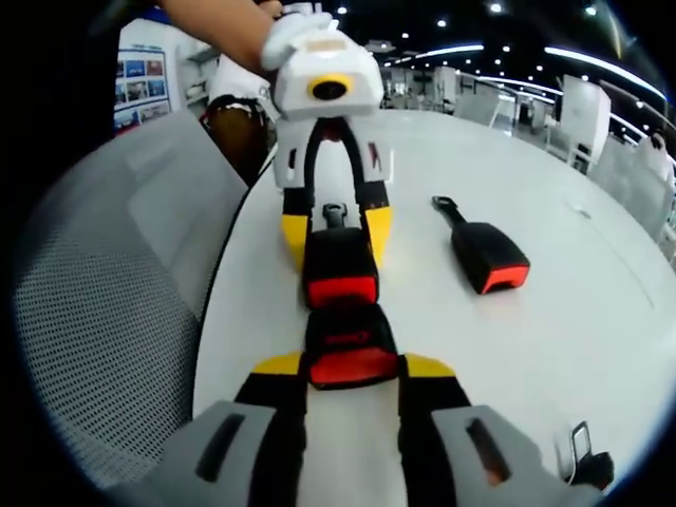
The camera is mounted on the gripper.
Prompt: Please verify whether the lens is less than 60 centimetres from pixel column 188, row 115.
Response: Yep

Prompt: dist pixel column 385, row 330 to pixel column 188, row 115? Round it. Write numbers in words.
Response: Thirty-nine centimetres

Prompt: need distance pixel column 408, row 244 to pixel column 492, row 217
Round it. Write numbers in words.
Response: Fourteen centimetres

Prompt: Distance from pixel column 192, row 259 to pixel column 363, row 271? Round it. Write numbers in words.
Response: Eighteen centimetres

Prompt: Tell me: pixel column 385, row 330 or pixel column 408, row 244, which is nearer the camera?
Response: Pixel column 385, row 330

Prompt: Tell me which of pixel column 192, row 259 and pixel column 363, row 271 is more distant from the lens.
Response: Pixel column 192, row 259

